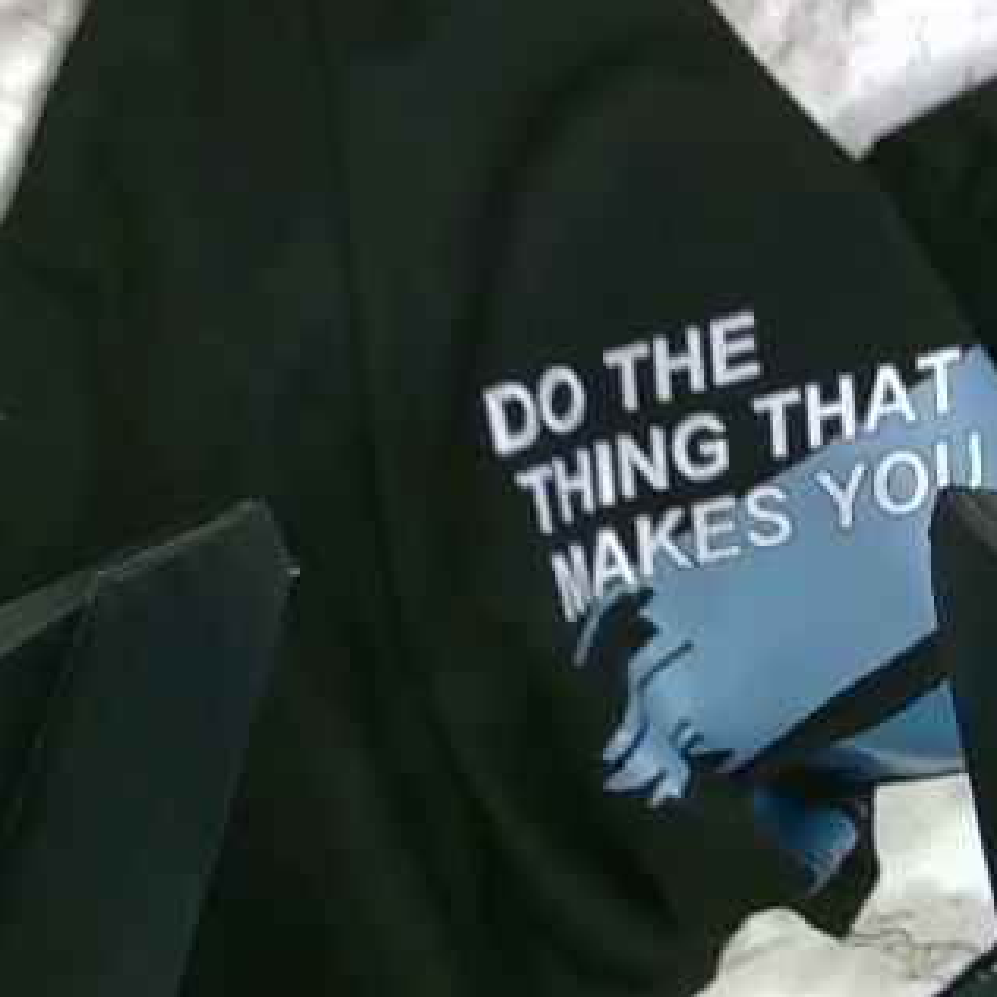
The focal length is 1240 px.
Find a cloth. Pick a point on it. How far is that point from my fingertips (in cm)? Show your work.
Where the fingertips would meet: at (604, 514), depth: about 14.9 cm
Cloth: at (418, 231), depth: about 24.6 cm
Ahead = object depth - fingertip depth = 24.6 - 14.9 = 9.7 cm
Right of the fingertips: about -4.2 cm
Down from the fingertips: about -4.4 cm
Straight-line distance = sqrt(ahead^2 + right^2 + down^2) = sqrt(9.7^2 + (-4.2)^2 + (-4.4)^2) = 11.4 cm
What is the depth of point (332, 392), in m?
0.241
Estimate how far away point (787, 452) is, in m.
0.246
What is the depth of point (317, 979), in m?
0.252
